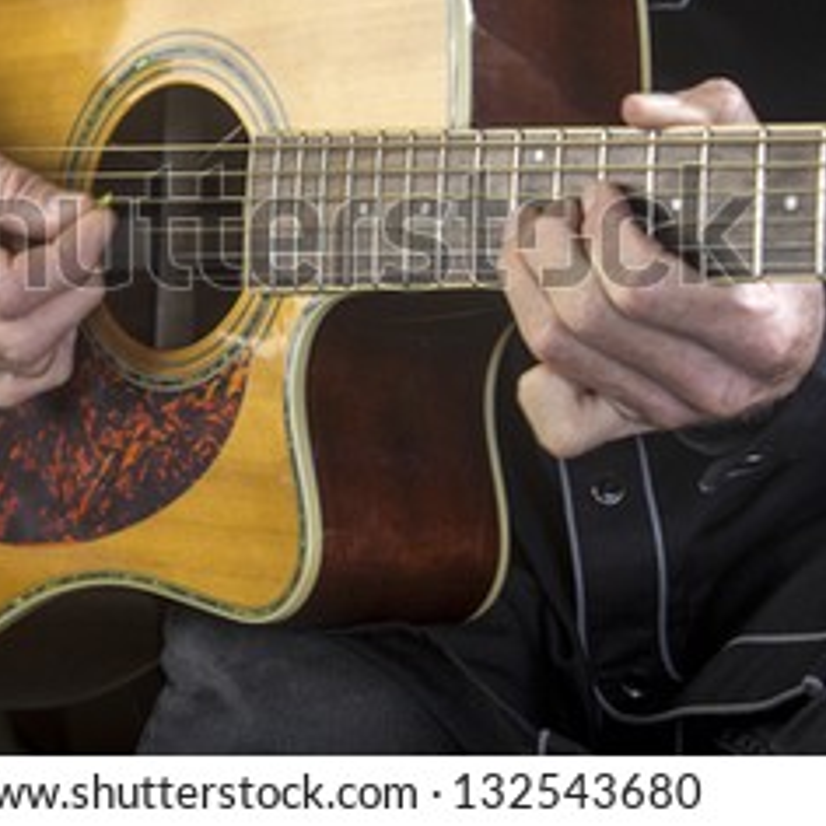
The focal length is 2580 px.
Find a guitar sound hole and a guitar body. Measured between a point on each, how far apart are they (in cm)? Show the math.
Guitar sound hole: pixel (173, 215), depth ≈ 99.5 cm
Guitar body: pixel (162, 365), depth ≈ 99.4 cm
Offset in the image plane ≈ 5.8 cm
Depth offset = 99.5 − 99.4 = 0.1 cm
Total distance = √(offset in the image plane² + depth offset²) = √(5.8² + 0.1²) = 5.8 cm
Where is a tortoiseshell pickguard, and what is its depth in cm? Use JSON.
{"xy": [85, 449], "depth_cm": 100.9}
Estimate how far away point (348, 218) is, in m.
0.93
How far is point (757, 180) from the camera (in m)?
0.85
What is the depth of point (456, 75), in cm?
92.2
